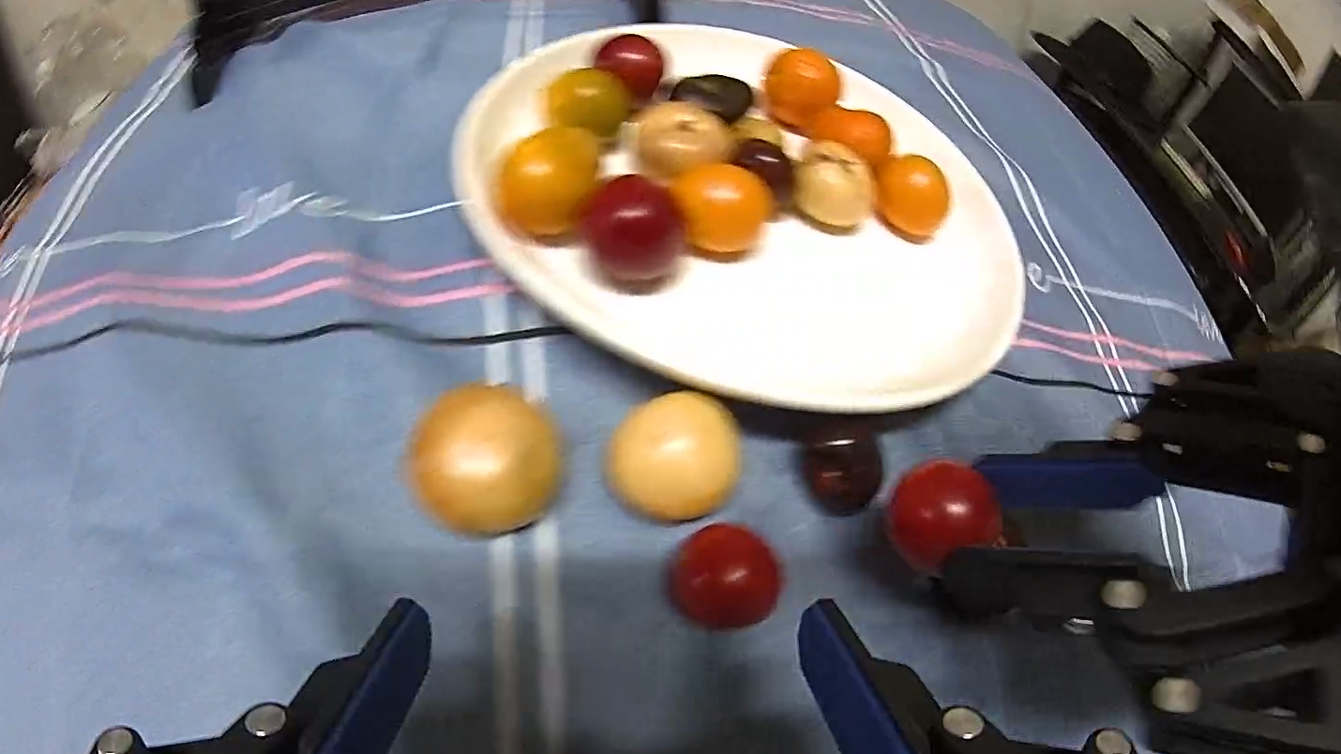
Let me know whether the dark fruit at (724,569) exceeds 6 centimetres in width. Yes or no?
No.
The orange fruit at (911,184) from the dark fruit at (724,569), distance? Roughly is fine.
Around 19 centimetres.
